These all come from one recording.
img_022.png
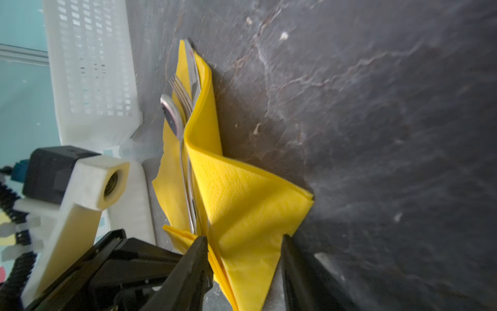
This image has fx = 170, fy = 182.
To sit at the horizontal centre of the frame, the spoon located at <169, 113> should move right.
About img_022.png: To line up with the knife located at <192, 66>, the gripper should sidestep left.
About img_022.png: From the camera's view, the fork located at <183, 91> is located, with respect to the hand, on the left.
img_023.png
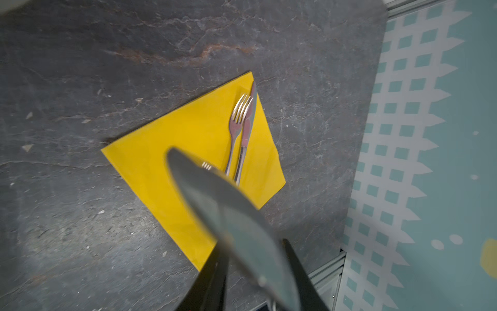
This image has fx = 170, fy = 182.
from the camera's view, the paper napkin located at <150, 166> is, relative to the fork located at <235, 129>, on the left.
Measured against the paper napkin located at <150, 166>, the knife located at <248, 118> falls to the right in the image.
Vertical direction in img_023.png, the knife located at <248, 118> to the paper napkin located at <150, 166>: down.
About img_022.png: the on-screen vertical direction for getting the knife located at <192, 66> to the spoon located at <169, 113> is down
